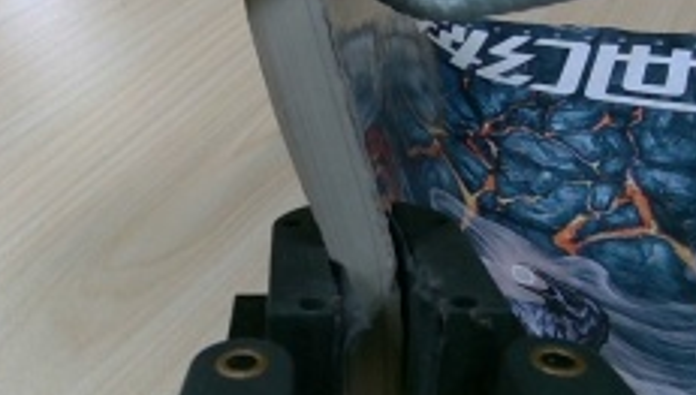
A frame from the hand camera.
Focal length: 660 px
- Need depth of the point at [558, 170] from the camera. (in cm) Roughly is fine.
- Around 24 cm.
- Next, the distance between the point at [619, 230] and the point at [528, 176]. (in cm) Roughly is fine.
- Around 4 cm.
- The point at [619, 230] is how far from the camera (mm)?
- Around 213 mm.
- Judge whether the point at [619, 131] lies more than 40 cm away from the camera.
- Nope.
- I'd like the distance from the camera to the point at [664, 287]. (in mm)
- Around 196 mm.
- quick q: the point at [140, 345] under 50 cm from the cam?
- Yep.
